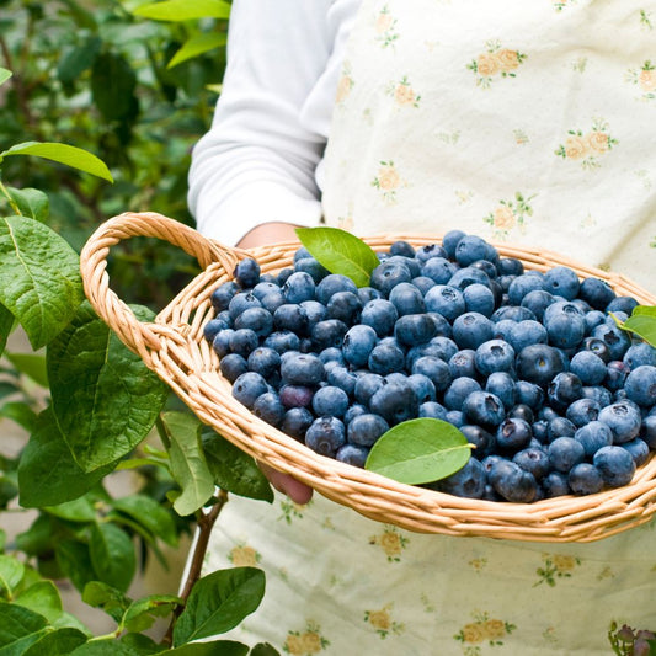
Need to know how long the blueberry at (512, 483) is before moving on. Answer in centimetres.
That's around 1.8 cm.
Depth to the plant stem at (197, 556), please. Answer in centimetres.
54.9 cm.
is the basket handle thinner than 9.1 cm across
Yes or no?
yes
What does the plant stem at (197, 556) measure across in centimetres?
The plant stem at (197, 556): about 0.5 cm.
